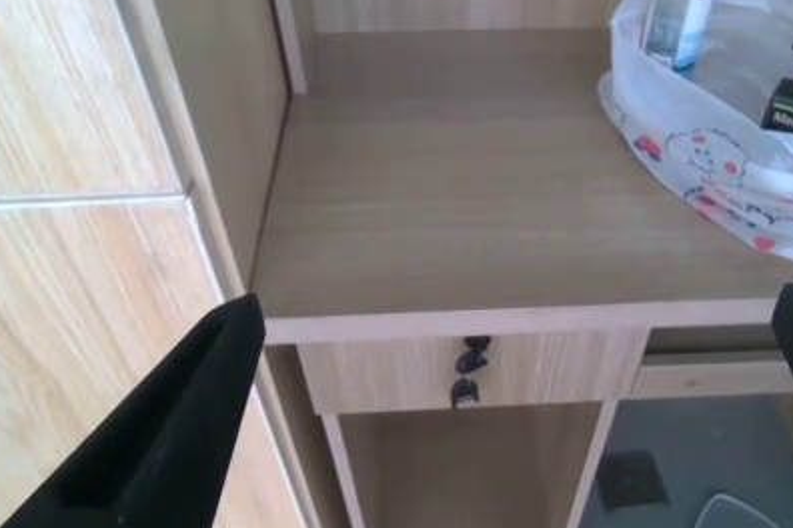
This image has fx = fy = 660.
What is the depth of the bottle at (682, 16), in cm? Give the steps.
Real size: about 4.9 cm
Opposite edges: (649, 9), (706, 22)
Size in the image = sqrt((706 - 649)^2 + (22 - 9)^2) = 58 px
Depth = focal length * real size / size in the image = 660 * 4.9 / 58 = 55.8 cm
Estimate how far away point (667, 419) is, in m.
1.194
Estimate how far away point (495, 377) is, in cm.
55.8
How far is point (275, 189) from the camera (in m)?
0.571
